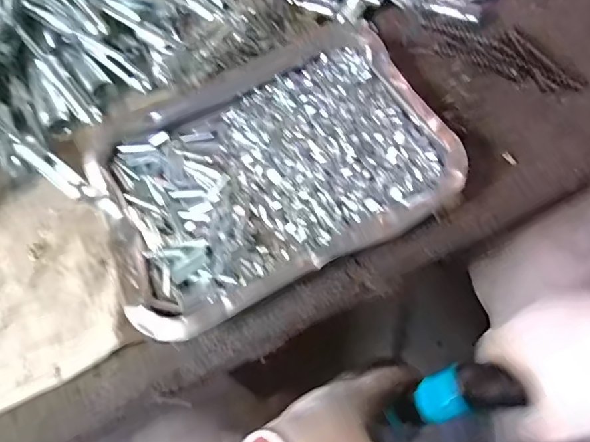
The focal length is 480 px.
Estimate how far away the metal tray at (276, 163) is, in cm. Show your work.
Endpoints: (122, 305), (460, 138)
Actual span ≈ 29.1 cm
Apparent span = √((460 - 122)² + (305 - 138)²) = 377 px
Depth = focal length · actual span / apparent span = 480 · 29.1 / 377 = 37.1 cm
